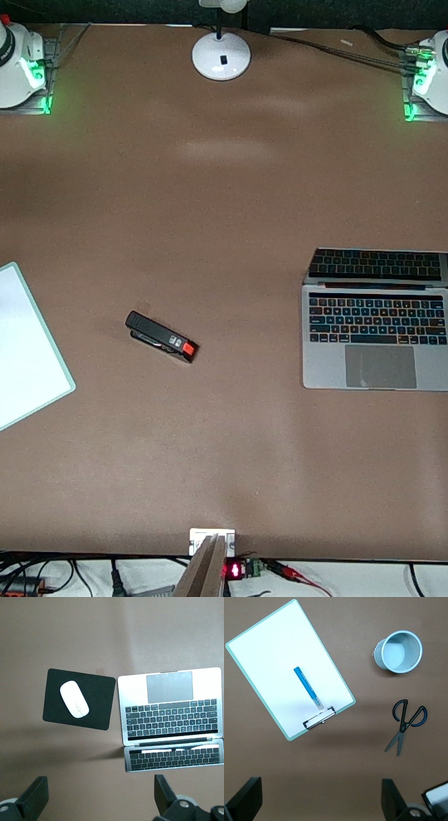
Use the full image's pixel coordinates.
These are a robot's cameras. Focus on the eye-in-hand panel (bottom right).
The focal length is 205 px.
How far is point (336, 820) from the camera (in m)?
0.629
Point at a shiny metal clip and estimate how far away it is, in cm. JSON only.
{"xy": [319, 720], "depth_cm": 56.3}
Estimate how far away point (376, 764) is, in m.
0.594
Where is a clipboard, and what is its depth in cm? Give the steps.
Position in the image: (262, 645)
Edge pixels: (259, 621), (323, 723)
Size in pixels = sqrt((323 - 259)^2 + (723 - 621)^2) = 120 px
Physical size: about 31.3 cm
Depth = focal length * physical size / size in pixels = 205 * 31.3 / 120 = 53.5 cm
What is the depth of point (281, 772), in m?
0.599
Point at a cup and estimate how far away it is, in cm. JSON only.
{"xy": [399, 652], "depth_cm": 52.8}
